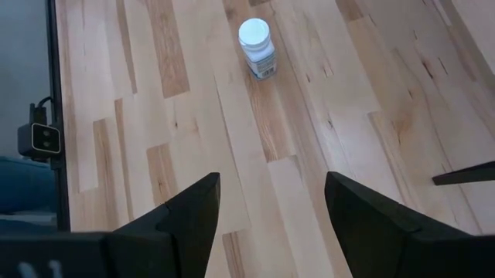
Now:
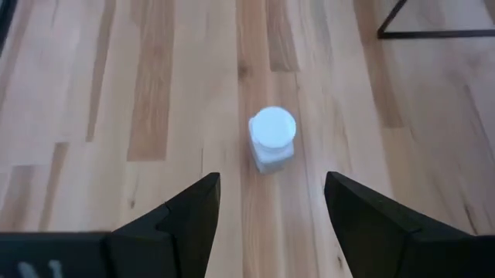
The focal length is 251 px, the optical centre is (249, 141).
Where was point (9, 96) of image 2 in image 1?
[74, 80]
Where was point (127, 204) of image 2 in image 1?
[172, 125]
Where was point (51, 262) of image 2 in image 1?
on the gripper
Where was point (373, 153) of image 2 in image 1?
[342, 42]
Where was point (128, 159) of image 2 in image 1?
[165, 97]
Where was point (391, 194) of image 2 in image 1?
[362, 68]
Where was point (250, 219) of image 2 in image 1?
[259, 112]
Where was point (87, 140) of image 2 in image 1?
[133, 93]
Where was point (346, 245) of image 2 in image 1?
on the gripper
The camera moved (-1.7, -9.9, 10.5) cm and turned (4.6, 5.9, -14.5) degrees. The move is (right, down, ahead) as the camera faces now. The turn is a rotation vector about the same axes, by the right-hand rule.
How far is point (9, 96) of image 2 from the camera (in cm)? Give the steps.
Same point in image 1: (74, 80)
Lens distortion: small
With the camera's turn undone = (74, 80) rotated by (-4.6, -5.9, 14.5) degrees = (58, 50)
Shift in x = 58 − 9 = 49 px
Pixels from centre = 58 − 249 = -191 px
Depth = (focal length × move right − pixels from centre × move ahead) ÷ shift = (251 × (-1.7) − (-191) × 10.5) ÷ 49 = (-426.7 − (-2005.5)) ÷ 49 = 1578.8 ÷ 49 = 32.2 cm
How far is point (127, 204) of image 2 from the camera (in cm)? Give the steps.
Same point in image 1: (172, 125)
Lens distortion: small
With the camera's turn undone = (172, 125) rotated by (-4.6, -5.9, 14.5) degrees = (148, 122)
Shift in y = 122 − 204 = -82 px
Pixels from centre = 122 − 141 = -19 px
Depth = (focal length × move down − pixels from centre × move ahead) ÷ shift = (251 × (-9.9) − (-19) × 10.5) ÷ (-82) = (-2484.9 − (-199.5)) ÷ (-82) = -2285.4 ÷ (-82) = 27.9 cm
